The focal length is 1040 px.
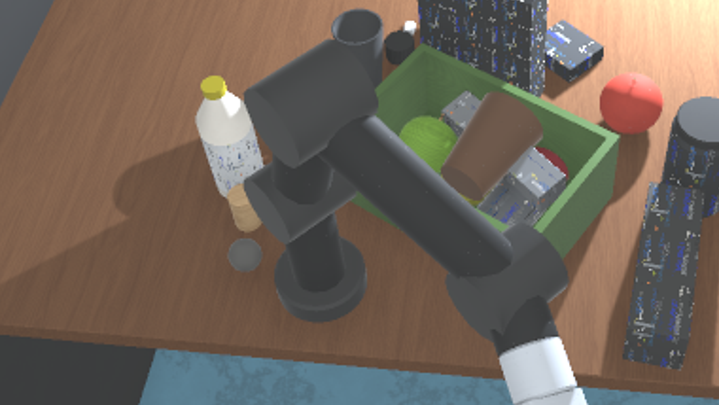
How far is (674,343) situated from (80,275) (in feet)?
2.44

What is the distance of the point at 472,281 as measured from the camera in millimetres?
1038

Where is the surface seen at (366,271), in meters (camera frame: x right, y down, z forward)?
(0.009, 0.086, 1.304)

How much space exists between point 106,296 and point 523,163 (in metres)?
0.55

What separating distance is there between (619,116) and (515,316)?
0.44m

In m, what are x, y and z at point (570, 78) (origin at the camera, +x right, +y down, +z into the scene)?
(0.302, -0.177, 1.475)

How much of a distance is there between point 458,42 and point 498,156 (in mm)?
218

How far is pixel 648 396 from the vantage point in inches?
82.87

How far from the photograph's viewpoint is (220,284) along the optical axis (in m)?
1.33

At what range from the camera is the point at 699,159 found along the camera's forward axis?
1.22 m

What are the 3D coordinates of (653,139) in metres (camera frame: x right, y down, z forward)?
(0.399, -0.086, 1.404)

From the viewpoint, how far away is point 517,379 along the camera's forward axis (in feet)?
3.39

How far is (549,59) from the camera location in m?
1.49

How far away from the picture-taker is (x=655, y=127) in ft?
4.64

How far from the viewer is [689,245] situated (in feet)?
3.98

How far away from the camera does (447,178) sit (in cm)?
128.1
